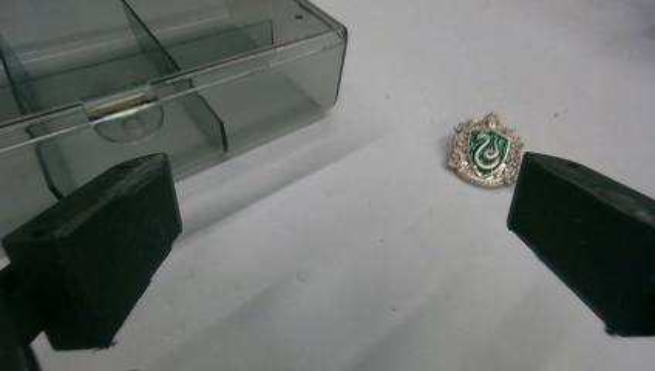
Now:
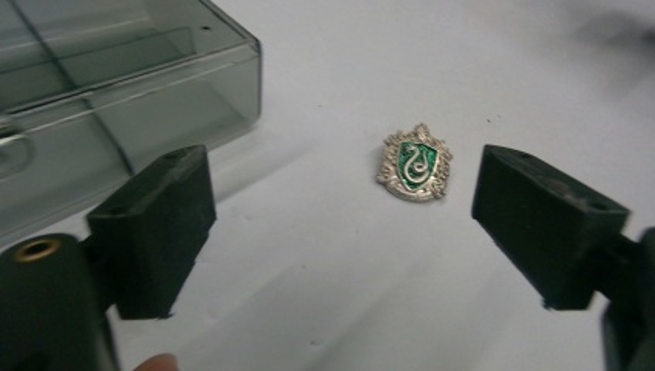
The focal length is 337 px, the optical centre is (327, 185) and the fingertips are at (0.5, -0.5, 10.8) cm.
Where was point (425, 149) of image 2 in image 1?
[496, 137]
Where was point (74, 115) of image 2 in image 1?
[167, 97]
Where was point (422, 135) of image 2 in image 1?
[492, 123]
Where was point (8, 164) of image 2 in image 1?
[143, 128]
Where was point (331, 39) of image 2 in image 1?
[397, 34]
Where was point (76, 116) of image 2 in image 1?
[168, 98]
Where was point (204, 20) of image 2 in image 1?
[291, 12]
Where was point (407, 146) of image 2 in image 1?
[477, 134]
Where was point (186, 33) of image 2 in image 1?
[267, 26]
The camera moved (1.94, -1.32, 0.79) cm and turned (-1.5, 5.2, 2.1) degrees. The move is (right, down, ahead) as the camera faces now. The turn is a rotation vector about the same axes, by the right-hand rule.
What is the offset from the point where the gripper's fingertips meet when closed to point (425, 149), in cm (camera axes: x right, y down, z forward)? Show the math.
Same point in image 1: (496, 137)
Lens distortion: small
With the camera's turn undone = (496, 137) rotated by (1.5, -5.2, -2.1) degrees = (458, 125)
Disparity in x = 458 - 425 = 33 px
Pixels from centre = 458 - 327 = 131 px
Depth = (focal length × move right - pixels from centre × move ahead) / disparity = (337 × 1.94 - 131 × 0.79) / 33 = (653.78 - 103.49) / 33 = 550.29 / 33 = 16.7 cm
Right of the camera = (x - centre x) × depth / focal length = (425 - 327) × 16.7 / 337 = 4.9 cm
Down from the camera = (y - centre y) × depth / focal length = (149 - 185) × 16.7 / 337 = -1.8 cm
From the fingertips = (right, down, depth) - fingertips = (4.9, -1.8, 16.7) - (0.5, -0.5, 10.8) = (4.4, -1.3, 5.9) cm
Between the fingers? no
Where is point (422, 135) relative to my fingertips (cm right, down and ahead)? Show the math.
Same point in image 1: (492, 123)
Lens distortion: small
With the camera's turn undone = (492, 123) rotated by (1.5, -5.2, -2.1) degrees = (454, 111)
Disparity in x = 454 - 422 = 32 px
Pixels from centre = 454 - 327 = 127 px
Depth = (focal length × move right - pixels from centre × move ahead) / disparity = (337 × 1.94 - 127 × 0.79) / 32 = (653.78 - 100.33) / 32 = 553.45 / 32 = 17.3 cm
Right of the camera = (x - centre x) × depth / focal length = (422 - 327) × 17.3 / 337 = 4.9 cm
Down from the camera = (y - centre y) × depth / focal length = (135 - 185) × 17.3 / 337 = -2.6 cm
From the fingertips = (right, down, depth) - fingertips = (4.9, -2.6, 17.3) - (0.5, -0.5, 10.8) = (4.4, -2.1, 6.5) cm
Between the fingers? no
